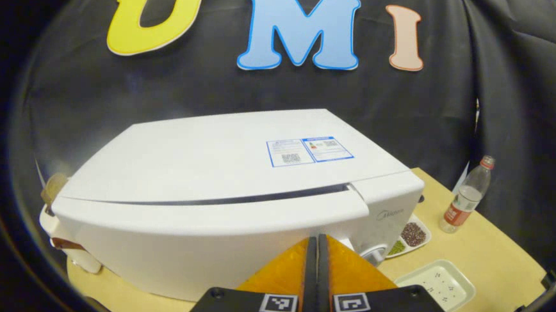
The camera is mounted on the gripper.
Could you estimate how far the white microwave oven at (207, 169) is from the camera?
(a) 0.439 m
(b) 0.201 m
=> (b) 0.201 m
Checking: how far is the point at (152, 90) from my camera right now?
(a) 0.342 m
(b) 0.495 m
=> (b) 0.495 m
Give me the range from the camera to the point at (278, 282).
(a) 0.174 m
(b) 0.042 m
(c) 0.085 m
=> (c) 0.085 m
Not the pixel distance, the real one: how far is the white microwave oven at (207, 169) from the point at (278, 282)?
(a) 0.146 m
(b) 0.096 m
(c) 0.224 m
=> (a) 0.146 m
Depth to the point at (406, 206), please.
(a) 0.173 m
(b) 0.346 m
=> (a) 0.173 m
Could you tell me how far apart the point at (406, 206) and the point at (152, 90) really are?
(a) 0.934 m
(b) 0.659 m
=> (b) 0.659 m
